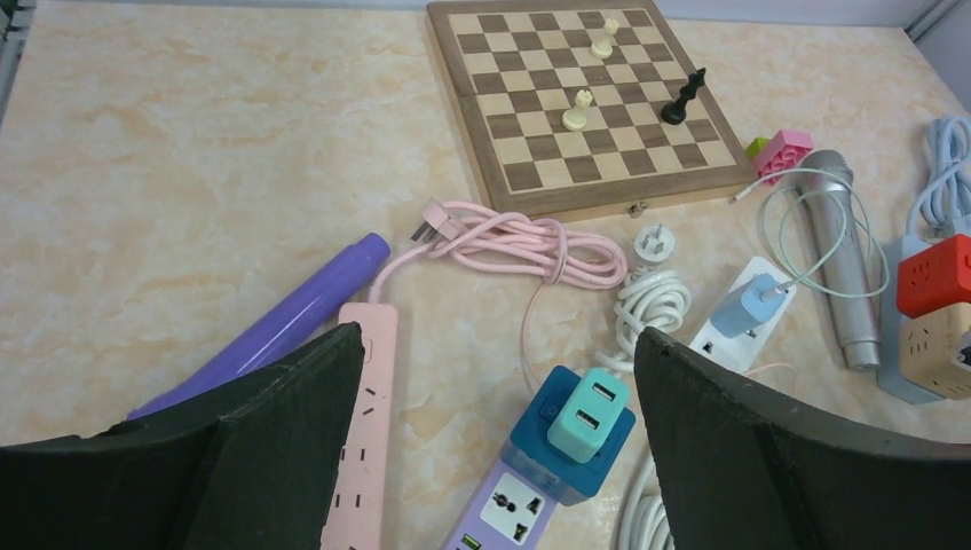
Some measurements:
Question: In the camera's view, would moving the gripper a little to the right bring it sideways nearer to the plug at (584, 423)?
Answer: yes

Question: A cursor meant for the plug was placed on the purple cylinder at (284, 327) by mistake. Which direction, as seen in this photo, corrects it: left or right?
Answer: right

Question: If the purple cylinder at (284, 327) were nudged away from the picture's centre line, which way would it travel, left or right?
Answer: left

